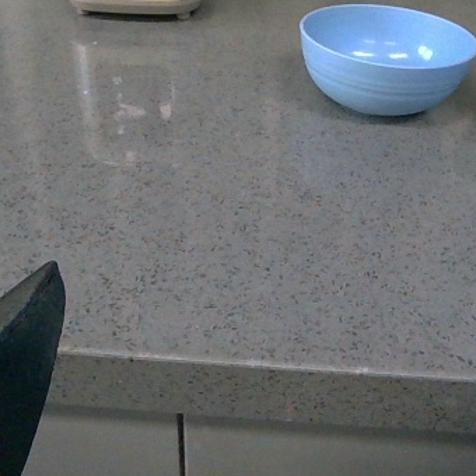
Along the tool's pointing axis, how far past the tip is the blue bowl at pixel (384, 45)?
About 38.7 cm.
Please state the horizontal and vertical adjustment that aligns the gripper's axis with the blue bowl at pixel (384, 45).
Right by 11.6 cm, down by 7.9 cm.
